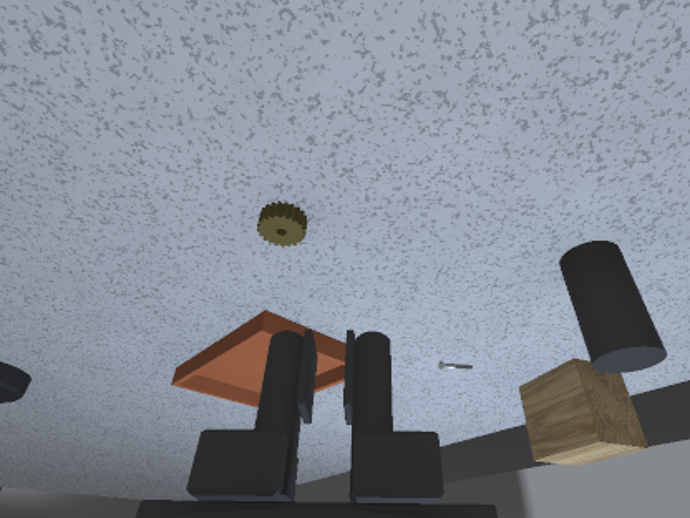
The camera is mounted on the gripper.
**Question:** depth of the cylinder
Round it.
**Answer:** 21 cm

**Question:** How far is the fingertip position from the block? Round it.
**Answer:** 31 cm

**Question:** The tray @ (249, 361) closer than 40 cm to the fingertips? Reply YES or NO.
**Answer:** YES

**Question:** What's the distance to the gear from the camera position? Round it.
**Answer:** 22 cm

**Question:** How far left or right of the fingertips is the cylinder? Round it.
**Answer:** 14 cm right

